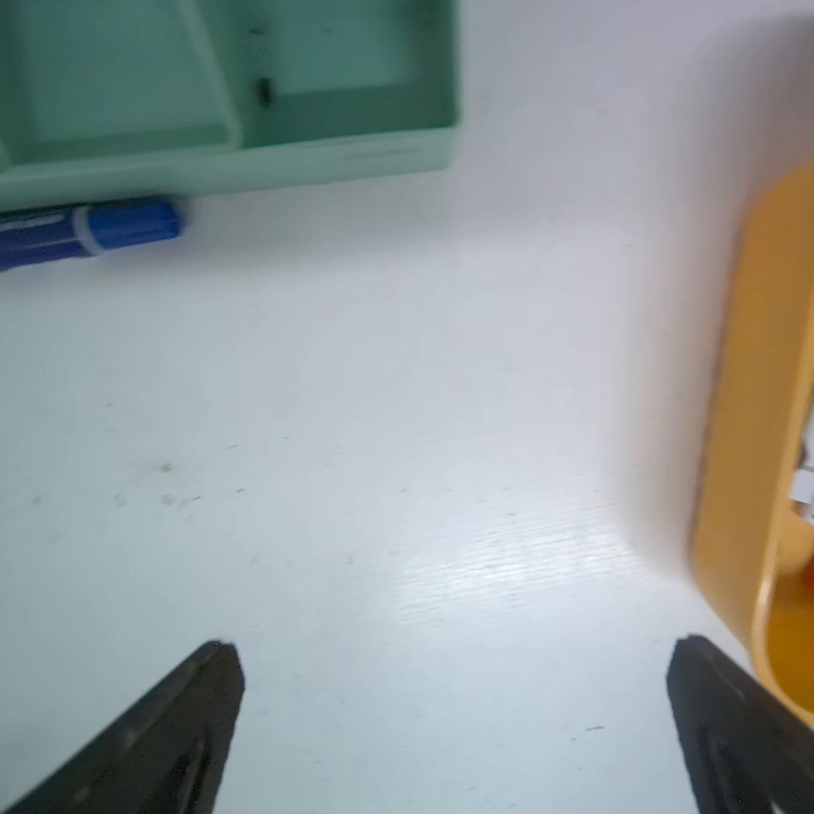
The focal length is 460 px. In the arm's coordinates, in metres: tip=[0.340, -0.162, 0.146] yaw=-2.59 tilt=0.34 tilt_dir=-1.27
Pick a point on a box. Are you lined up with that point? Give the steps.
Box: at (728, 422)
Spot straight below the gripper: (435, 468)
Error right in the picture ≈ 0.139 m
Error up in the picture ≈ 0.024 m
Picture right, in the arm's axes = (cos(yaw), sin(yaw)) = (cos(-2.59), sin(-2.59)) = (-0.852, -0.524)
Picture up, in the arm's axes = (-sin(yaw), cos(yaw)) = (0.524, -0.852)
Move = error right × picture right + error up × picture up = 0.139 × (-0.852, -0.524) + 0.024 × (0.524, -0.852) = (-0.106, -0.093) m
Goal = tip + move = (0.340, -0.162) + (-0.106, -0.093) = (0.234, -0.255) m
Length of the move = √((-0.106)² + (-0.093)²) = 0.141 m
Lined up (within 0.02 m)? 0.141 ≥ 0.02, so no
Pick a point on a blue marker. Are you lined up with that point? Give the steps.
Blue marker: at (67, 235)
Spot straight below the gripper: (435, 468)
Error right in the picture ≈ -0.148 m
Error up in the picture ≈ 0.101 m
Picture right, in the arm's axes = (cos(yaw), sin(yaw)) = (cos(-2.59), sin(-2.59)) = (-0.852, -0.524)
Picture up, in the arm's axes = (-sin(yaw), cos(yaw)) = (0.524, -0.852)
Move = error right × picture right + error up × picture up = -0.148 × (-0.852, -0.524) + 0.101 × (0.524, -0.852) = (0.179, -0.009) m
Goal = tip + move = (0.340, -0.162) + (0.179, -0.009) = (0.519, -0.171) m
Length of the move = √(0.179² + (-0.009)²) = 0.179 m
Lined up (within 0.02 m)? 0.179 ≥ 0.02, so no
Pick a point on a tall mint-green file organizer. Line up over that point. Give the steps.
Tall mint-green file organizer: at (130, 91)
Spot straight below the gripper: (435, 468)
Error right in the picture ≈ -0.118 m
Error up in the picture ≈ 0.151 m
Picture right, in the arm's axes = (cos(yaw), sin(yaw)) = (cos(-2.59), sin(-2.59)) = (-0.852, -0.524)
Picture up, in the arm's axes = (-sin(yaw), cos(yaw)) = (0.524, -0.852)
Move = error right × picture right + error up × picture up = -0.118 × (-0.852, -0.524) + 0.151 × (0.524, -0.852) = (0.180, -0.067) m
Goal = tip + move = (0.340, -0.162) + (0.180, -0.067) = (0.520, -0.229) m
Length of the move = √(0.180² + (-0.067)²) = 0.192 m
Already lined up (within 0.02 m)? 0.192 ≥ 0.02, so no
